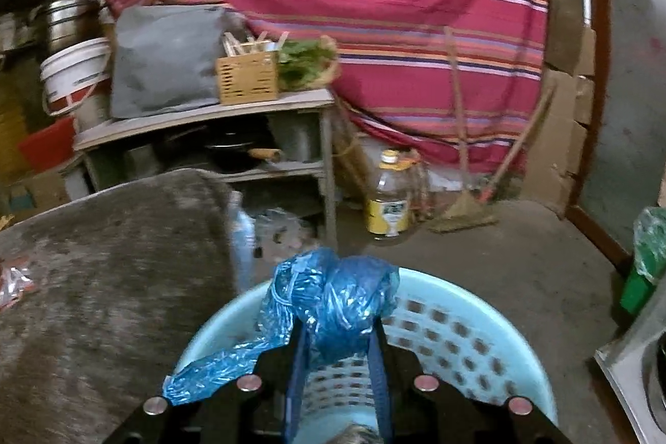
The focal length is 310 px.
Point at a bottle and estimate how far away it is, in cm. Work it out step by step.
Position in the image: (388, 203)
Endpoints: (386, 240), (391, 150)
Span in pixels = sqrt((391 - 386)^2 + (240 - 150)^2) = 90 px
Real span: about 32.1 cm
Depth = focal length * real span / span in pixels = 310 * 32.1 / 90 = 110.6 cm
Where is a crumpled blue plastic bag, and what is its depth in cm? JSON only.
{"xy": [330, 300], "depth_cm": 11.4}
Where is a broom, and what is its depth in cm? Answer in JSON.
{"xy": [467, 203], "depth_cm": 122.6}
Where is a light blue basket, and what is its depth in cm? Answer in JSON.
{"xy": [513, 351], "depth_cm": 19.8}
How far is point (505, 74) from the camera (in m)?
1.053
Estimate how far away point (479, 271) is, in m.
1.014
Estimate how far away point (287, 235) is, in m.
1.042
